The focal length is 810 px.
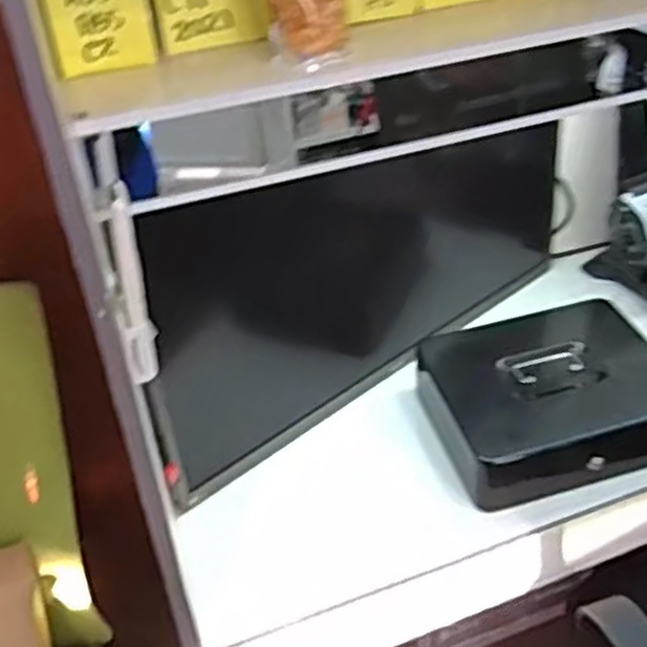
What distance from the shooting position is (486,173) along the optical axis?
1.421 m

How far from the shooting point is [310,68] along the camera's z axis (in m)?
0.776

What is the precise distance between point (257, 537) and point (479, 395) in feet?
1.071

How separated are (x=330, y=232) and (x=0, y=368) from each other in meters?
0.693

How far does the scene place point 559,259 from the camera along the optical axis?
4.500ft

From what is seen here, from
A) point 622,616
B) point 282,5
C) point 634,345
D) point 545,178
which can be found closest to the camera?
point 282,5

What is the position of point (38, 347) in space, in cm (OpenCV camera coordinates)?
(-36.2, 2.8, 106.0)

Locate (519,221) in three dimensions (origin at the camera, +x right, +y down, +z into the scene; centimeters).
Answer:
(34.9, -18.1, 141.0)

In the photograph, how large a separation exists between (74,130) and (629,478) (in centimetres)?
74.9

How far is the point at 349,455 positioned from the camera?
1098mm

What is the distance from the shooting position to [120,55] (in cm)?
78.6

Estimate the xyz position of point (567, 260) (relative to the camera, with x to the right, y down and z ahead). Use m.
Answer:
(0.420, -0.109, 1.368)

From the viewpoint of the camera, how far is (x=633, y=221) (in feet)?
3.980

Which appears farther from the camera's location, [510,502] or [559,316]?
[559,316]

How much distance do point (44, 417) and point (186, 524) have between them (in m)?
0.229

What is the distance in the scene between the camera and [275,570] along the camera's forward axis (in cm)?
100.1

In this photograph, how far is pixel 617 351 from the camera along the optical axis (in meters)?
1.055

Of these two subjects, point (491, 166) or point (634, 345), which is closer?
point (634, 345)

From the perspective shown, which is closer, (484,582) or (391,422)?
(484,582)

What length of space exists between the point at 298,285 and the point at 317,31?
0.840 meters

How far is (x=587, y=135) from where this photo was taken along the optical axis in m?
1.197

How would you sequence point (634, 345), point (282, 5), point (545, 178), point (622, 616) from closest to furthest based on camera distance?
1. point (282, 5)
2. point (622, 616)
3. point (634, 345)
4. point (545, 178)

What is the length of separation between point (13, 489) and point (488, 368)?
2.055ft
